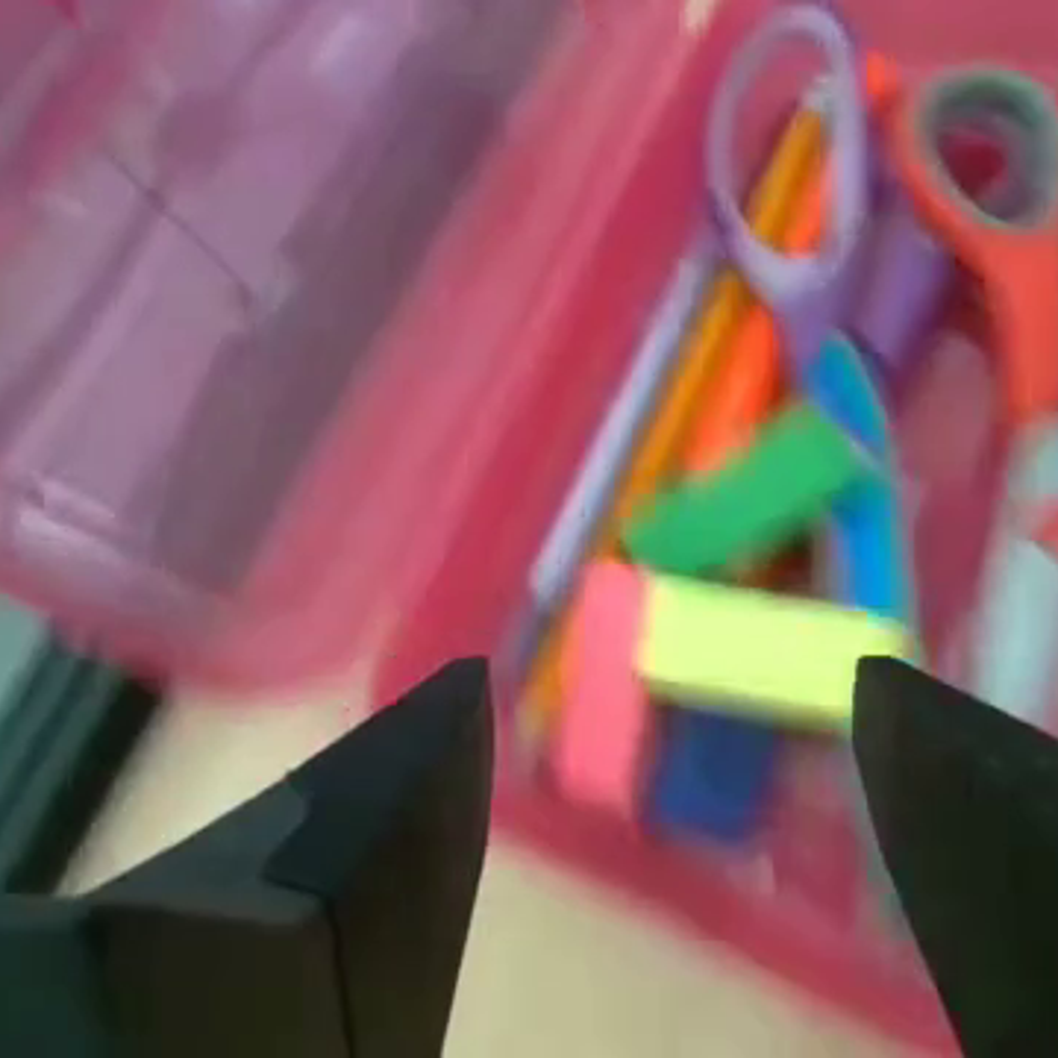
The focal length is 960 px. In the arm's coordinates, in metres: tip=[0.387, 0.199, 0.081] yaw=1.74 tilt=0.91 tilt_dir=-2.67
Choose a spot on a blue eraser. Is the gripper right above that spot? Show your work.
Blue eraser: pixel (712, 780)
Where the gripper would land: (804, 835)
Gap right in the image ≈ -0.014 m
Gap up in the image ≈ 0.009 m
Image right, in the arm's axes = (cos(yaw), sin(yaw)) = (cos(1.74), sin(1.74)) = (-0.168, 0.986)
Image up, in the arm's axes = (-sin(yaw), cos(yaw)) = (-0.986, -0.168)
Move = gap right * image right + gap up * image up = -0.014 * (-0.168, 0.986) + 0.009 * (-0.986, -0.168) = (-0.007, -0.015) m
Goal = tip + move = (0.387, 0.199) + (-0.007, -0.015) = (0.380, 0.184) m
Distance to move = sqrt((-0.007)^2 + (-0.015)^2) = 0.017 m
Lined up (within 0.02 m)? 0.017 < 0.02, so yes
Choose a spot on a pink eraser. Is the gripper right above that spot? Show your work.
Pink eraser: pixel (601, 739)
Where the gripper would land: (804, 835)
Gap right in the image ≈ -0.033 m
Gap up in the image ≈ 0.017 m
Image right, in the arm's axes = (cos(yaw), sin(yaw)) = (cos(1.74), sin(1.74)) = (-0.168, 0.986)
Image up, in the arm's axes = (-sin(yaw), cos(yaw)) = (-0.986, -0.168)
Move = gap right * image right + gap up * image up = -0.033 * (-0.168, 0.986) + 0.017 * (-0.986, -0.168) = (-0.011, -0.035) m
Goal = tip + move = (0.387, 0.199) + (-0.011, -0.035) = (0.376, 0.164) m
Distance to move = sqrt((-0.011)^2 + (-0.035)^2) = 0.037 m
Lined up (within 0.02 m)? 0.037 >= 0.02, so no
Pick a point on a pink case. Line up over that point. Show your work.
Pink case: pixel (104, 365)
Where the gripper would land: (804, 835)
Gap right in the image ≈ -0.140 m
Gap up in the image ≈ 0.106 m
Image right, in the arm's axes = (cos(yaw), sin(yaw)) = (cos(1.74), sin(1.74)) = (-0.168, 0.986)
Image up, in the arm's axes = (-sin(yaw), cos(yaw)) = (-0.986, -0.168)
Move = gap right * image right + gap up * image up = -0.140 * (-0.168, 0.986) + 0.106 * (-0.986, -0.168) = (-0.081, -0.156) m
Goal = tip + move = (0.387, 0.199) + (-0.081, -0.156) = (0.306, 0.043) m
Distance to move = sqrt((-0.081)^2 + (-0.156)^2) = 0.176 m
Lined up before the move (within 0.02 m)? 0.176 >= 0.02, so no
